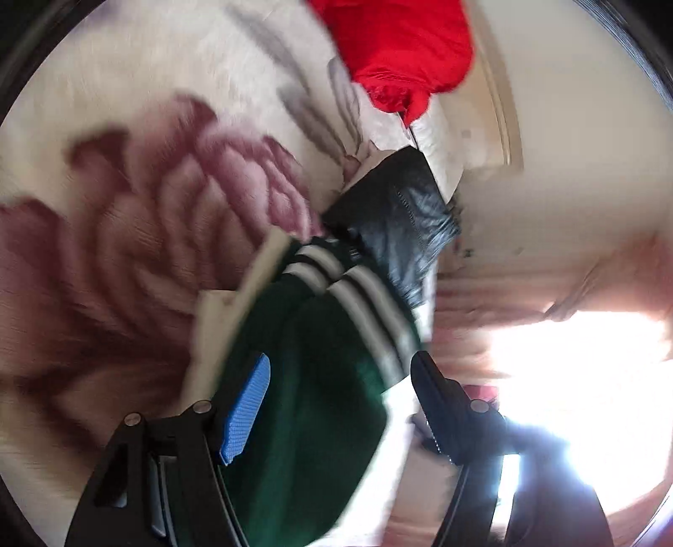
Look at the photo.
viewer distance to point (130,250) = 15.0 cm
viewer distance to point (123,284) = 14.4 cm
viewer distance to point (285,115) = 30.7 cm
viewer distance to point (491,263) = 146.4 cm
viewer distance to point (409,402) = 55.0 cm
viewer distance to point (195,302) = 20.1 cm
